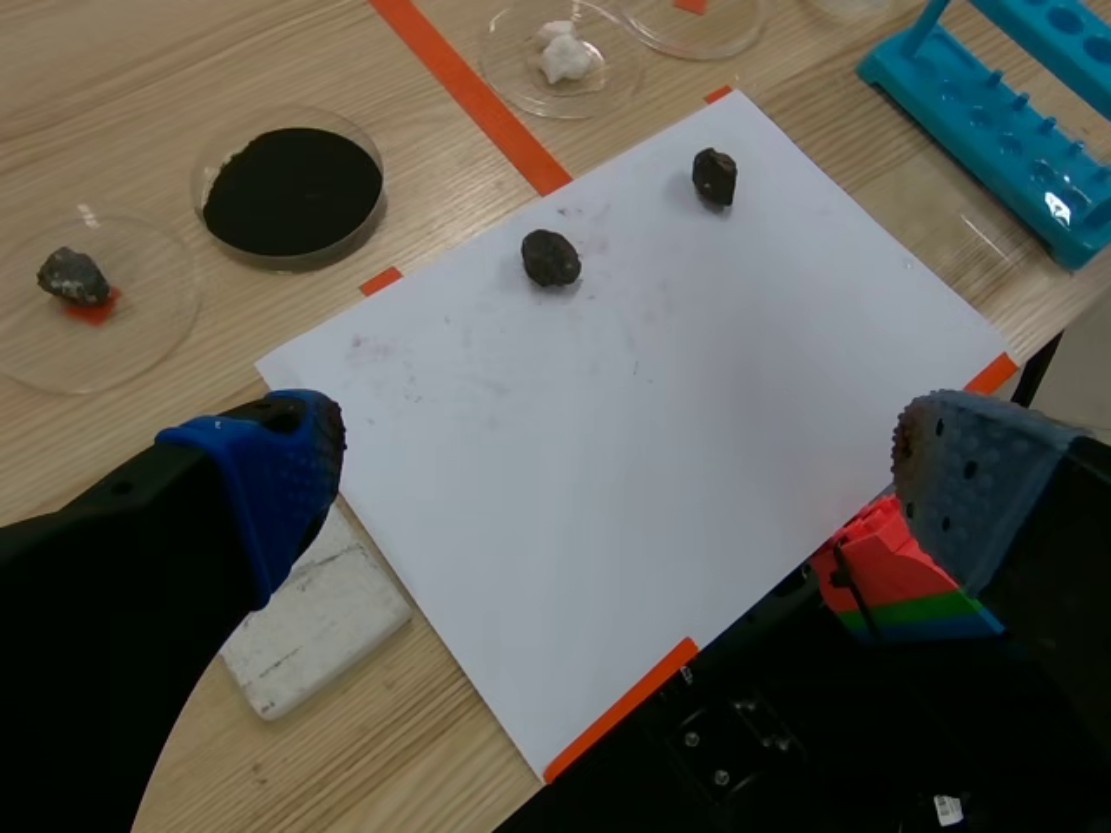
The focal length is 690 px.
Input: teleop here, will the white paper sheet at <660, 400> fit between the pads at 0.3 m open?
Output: yes
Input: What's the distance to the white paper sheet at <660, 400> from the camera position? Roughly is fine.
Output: 0.31 m
